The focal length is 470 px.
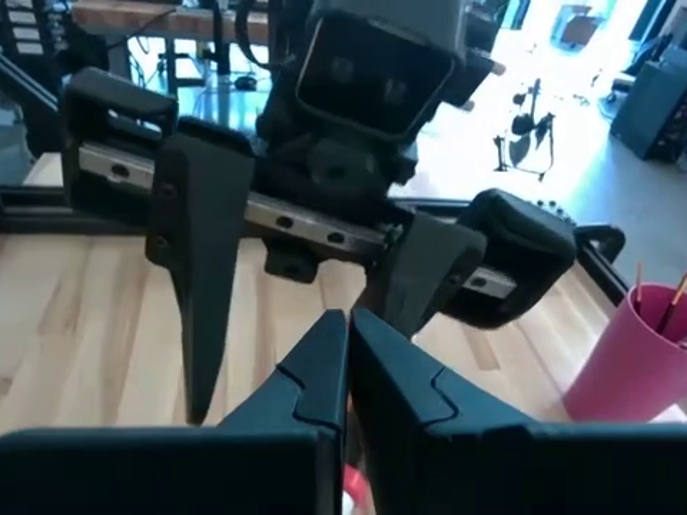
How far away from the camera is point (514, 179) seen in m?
2.568

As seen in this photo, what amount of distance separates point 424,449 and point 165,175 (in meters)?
0.115

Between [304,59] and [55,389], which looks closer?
[304,59]

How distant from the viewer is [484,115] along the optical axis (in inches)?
118.67

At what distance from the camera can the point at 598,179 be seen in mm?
2800

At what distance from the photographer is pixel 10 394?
360mm

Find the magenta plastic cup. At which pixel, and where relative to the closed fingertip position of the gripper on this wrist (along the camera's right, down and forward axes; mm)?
(654, 362), offset (224, 59, 245)

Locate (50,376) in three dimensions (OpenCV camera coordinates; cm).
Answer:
(-24.8, 10.1, 37.7)

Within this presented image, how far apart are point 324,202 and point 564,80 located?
443.0 centimetres

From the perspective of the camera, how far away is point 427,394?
0.223 ft

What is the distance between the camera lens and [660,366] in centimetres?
35.5

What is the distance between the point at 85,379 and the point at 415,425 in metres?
0.401

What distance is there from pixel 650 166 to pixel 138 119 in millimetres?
3570

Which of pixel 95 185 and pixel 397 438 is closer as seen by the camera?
pixel 397 438

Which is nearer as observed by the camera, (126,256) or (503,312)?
(503,312)

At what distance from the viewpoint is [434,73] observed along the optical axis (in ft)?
0.478

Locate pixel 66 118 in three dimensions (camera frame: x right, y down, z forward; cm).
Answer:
(-8.9, -4.5, 14.2)

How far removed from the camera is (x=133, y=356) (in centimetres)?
40.8
